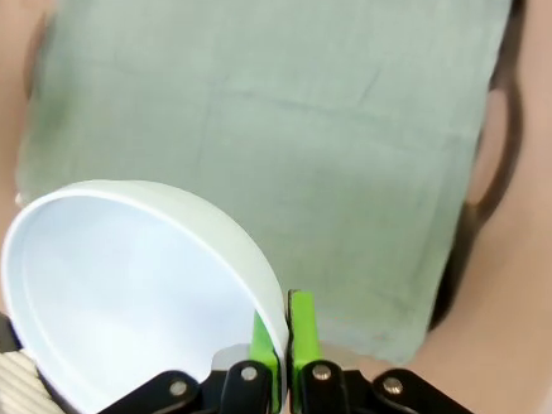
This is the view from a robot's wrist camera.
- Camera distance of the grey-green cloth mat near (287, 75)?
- The depth is 33.7 centimeters.
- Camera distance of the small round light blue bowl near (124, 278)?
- The depth is 15.8 centimeters.
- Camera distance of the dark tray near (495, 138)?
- The depth is 29.8 centimeters.
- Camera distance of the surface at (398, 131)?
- The depth is 31.7 centimeters.
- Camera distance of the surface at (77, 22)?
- The depth is 37.3 centimeters.
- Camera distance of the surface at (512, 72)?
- The depth is 27.3 centimeters.
